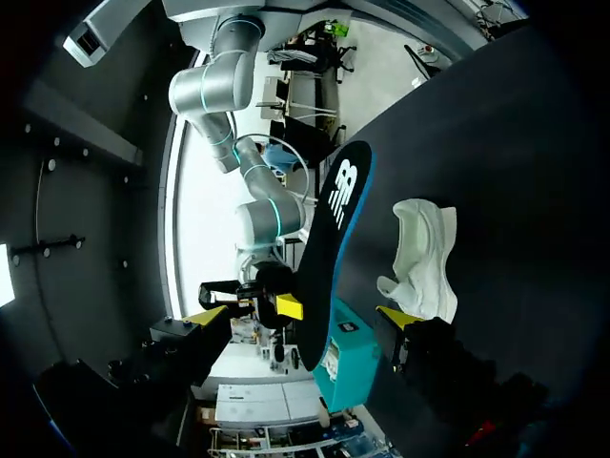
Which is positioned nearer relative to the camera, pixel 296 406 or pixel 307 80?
pixel 296 406

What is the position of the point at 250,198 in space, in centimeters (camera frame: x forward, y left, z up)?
(307.0, 83.7, 55.1)

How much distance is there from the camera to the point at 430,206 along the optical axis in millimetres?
292

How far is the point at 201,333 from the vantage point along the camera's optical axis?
7.1 centimetres

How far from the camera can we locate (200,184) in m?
2.909

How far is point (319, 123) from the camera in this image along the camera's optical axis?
10.428 feet

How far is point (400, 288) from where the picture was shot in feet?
0.858

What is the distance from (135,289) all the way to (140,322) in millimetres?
596

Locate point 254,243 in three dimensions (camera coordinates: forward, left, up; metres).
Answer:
(0.451, 0.110, -0.022)

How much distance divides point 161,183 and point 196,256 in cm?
130.7

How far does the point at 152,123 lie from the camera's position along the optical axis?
2.237 m

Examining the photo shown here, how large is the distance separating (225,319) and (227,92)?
397 mm

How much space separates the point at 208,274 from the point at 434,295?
10.933 feet

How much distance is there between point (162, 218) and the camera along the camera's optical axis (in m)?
2.435

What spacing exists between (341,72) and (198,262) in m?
3.783

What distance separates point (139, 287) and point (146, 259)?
0.521 meters

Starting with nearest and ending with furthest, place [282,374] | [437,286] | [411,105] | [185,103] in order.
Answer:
[437,286] → [185,103] → [411,105] → [282,374]

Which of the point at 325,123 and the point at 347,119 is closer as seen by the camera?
the point at 347,119

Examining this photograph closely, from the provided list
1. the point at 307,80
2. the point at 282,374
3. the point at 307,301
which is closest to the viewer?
the point at 307,301

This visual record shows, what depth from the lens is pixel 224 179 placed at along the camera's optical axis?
297.6 centimetres

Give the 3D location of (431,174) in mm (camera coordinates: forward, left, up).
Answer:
(348, -268, 125)

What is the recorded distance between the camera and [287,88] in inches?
104.67

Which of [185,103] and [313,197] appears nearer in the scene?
[185,103]
